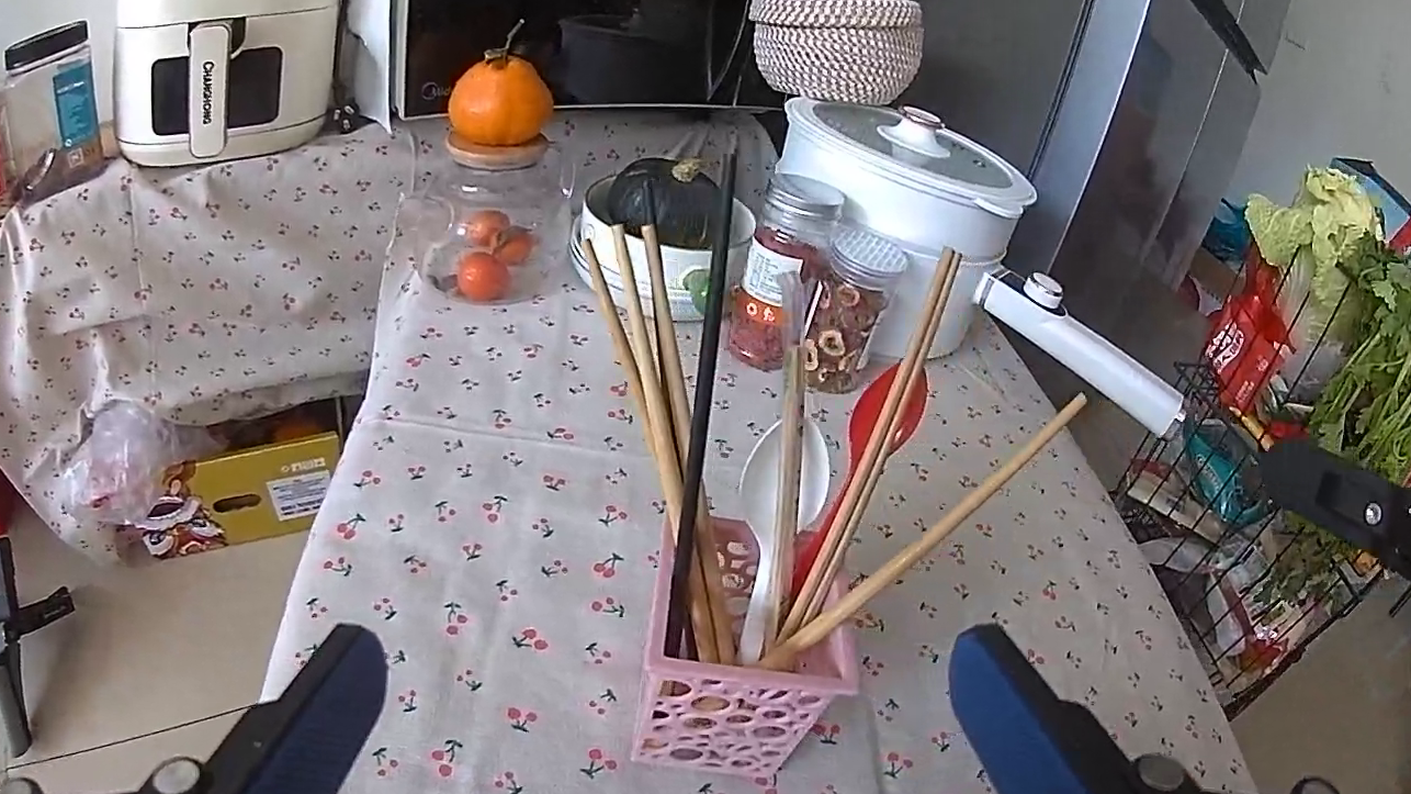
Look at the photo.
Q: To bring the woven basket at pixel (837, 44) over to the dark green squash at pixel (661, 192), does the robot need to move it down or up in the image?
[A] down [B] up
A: [A] down
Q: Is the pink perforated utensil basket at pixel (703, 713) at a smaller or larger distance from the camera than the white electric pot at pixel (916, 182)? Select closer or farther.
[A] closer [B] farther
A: [A] closer
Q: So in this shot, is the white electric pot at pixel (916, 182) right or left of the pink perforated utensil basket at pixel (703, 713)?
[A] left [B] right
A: [B] right
